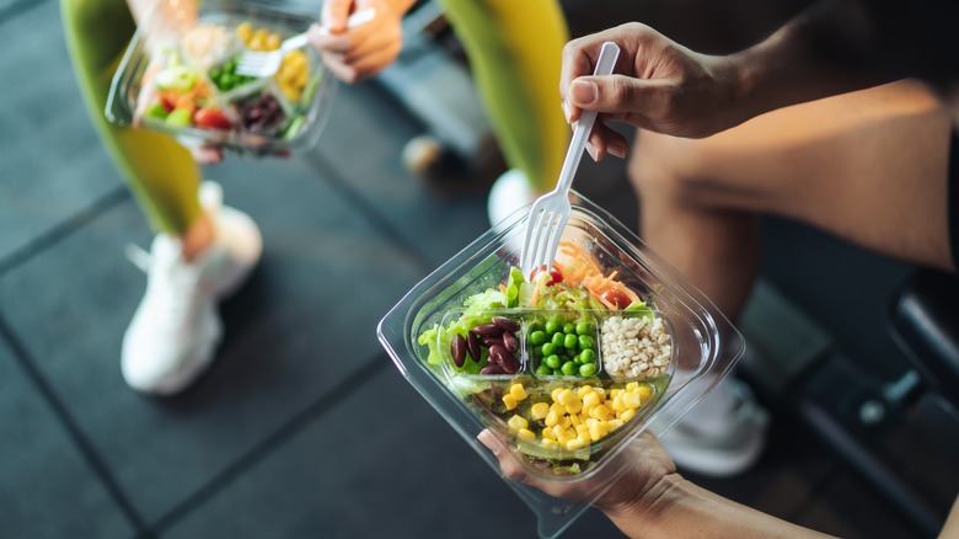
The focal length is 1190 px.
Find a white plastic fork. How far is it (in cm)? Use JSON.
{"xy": [560, 197], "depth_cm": 79.4}
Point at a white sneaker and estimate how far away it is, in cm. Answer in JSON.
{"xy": [187, 300], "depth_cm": 122.9}
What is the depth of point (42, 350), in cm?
126.9
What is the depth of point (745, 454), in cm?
118.3
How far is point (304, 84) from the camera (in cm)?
98.3
